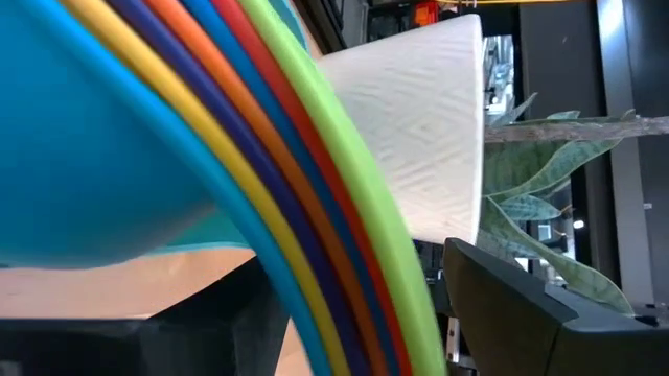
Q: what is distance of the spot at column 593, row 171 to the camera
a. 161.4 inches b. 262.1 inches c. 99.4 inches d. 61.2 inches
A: c.
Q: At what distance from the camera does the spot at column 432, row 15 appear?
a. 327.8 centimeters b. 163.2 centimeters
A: b.
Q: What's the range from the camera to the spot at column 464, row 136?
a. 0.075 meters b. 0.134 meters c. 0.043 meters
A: b.
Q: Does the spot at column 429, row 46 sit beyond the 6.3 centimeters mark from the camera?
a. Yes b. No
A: a.
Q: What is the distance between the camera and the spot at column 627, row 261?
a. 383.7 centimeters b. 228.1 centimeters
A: b.
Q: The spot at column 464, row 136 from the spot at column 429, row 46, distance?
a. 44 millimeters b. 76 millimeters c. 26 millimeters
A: a.
